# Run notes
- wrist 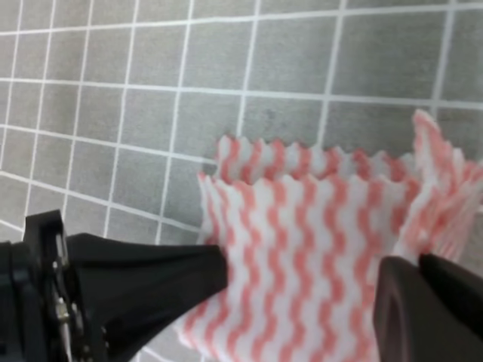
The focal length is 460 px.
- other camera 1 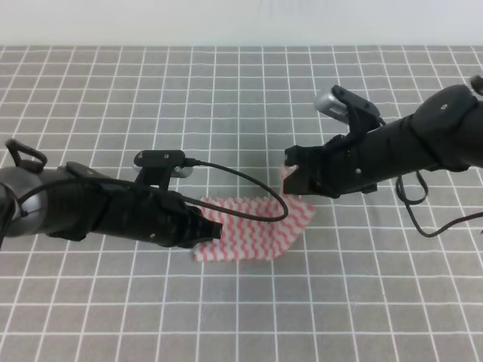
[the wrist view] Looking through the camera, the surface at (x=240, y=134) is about 245 millimetres away.
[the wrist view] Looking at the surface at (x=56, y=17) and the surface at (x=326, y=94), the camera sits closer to the surface at (x=326, y=94).
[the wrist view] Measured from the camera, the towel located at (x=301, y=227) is 215 millimetres away.
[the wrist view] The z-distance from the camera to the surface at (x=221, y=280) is 231 millimetres.
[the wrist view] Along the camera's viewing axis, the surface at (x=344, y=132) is 211 millimetres out.
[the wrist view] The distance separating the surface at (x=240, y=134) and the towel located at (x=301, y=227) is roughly 63 millimetres.
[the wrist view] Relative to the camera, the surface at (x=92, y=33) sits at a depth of 322 millimetres.
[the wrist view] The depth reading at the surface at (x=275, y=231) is 222 millimetres.
